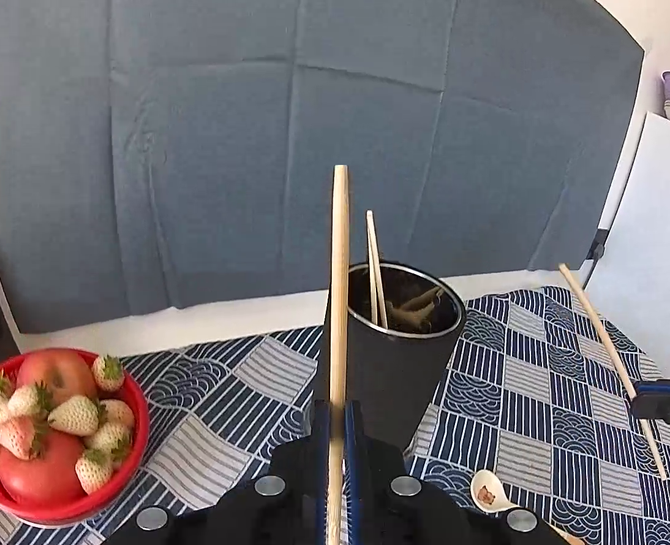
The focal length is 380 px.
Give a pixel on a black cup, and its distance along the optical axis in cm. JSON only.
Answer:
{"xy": [396, 368], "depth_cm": 25.3}

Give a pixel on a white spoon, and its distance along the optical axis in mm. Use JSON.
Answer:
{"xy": [488, 493], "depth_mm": 298}

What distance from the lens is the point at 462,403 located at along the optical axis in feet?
1.34

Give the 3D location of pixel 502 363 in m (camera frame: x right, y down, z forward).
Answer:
(0.236, 0.123, 0.482)

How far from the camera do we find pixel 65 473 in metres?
0.18

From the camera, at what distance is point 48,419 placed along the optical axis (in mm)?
198

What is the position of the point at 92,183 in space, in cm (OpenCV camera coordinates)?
(-26.7, -10.7, 35.0)

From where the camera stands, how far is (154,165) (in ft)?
1.22

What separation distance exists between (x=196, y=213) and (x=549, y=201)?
0.64m

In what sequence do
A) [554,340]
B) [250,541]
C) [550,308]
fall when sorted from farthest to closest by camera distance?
[550,308] > [554,340] > [250,541]

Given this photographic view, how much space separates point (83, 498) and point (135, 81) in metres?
0.38

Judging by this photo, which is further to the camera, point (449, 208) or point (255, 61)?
point (449, 208)

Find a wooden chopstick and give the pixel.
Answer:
[339,257]

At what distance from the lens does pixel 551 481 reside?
0.32 meters

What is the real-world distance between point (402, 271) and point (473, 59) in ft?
1.16

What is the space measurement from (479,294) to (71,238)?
2.058ft

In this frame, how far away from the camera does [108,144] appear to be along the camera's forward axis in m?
0.34

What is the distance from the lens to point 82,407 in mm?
217

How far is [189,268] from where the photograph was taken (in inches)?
17.87

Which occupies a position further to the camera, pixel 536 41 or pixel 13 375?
pixel 536 41
